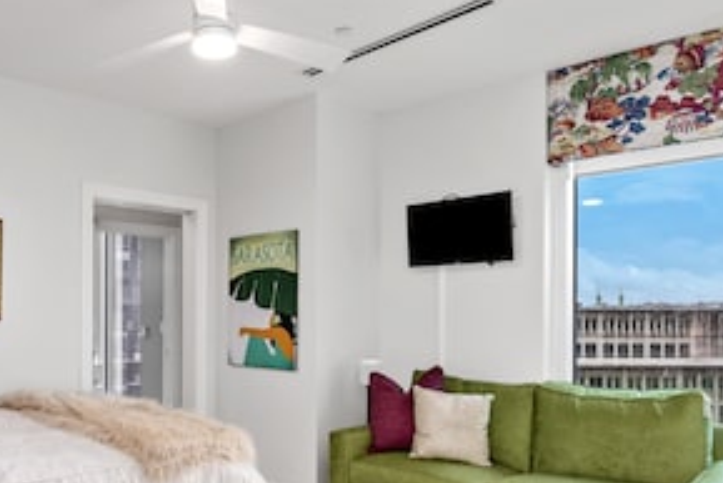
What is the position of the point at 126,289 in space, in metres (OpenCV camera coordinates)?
(-2.04, 0.41, 5.73)

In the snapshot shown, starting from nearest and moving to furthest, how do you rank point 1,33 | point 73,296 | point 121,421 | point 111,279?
1. point 121,421
2. point 1,33
3. point 73,296
4. point 111,279

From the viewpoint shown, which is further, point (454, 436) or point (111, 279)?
point (111, 279)

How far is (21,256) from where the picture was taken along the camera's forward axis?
3.72 meters

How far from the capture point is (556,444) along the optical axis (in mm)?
3547

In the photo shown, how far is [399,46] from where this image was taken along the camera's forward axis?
147 inches

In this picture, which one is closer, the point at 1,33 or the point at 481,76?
the point at 1,33

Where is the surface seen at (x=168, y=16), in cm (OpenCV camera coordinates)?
(-90, -103, 321)

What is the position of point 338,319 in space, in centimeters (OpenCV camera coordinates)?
(-17, 50, 440)

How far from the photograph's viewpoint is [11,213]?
370 centimetres

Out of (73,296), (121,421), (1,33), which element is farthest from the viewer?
(73,296)

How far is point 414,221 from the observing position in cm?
460

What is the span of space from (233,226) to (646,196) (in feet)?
7.99

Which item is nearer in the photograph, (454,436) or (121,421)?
(121,421)

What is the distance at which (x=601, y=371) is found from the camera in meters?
4.07

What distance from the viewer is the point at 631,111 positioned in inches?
156

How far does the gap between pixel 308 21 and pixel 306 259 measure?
150 cm

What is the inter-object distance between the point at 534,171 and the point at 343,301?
1.31 m

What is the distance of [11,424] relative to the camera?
269 cm

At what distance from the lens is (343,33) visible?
3508 millimetres

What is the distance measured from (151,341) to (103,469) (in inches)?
149

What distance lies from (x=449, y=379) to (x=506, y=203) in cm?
106

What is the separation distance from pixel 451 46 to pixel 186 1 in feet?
4.54
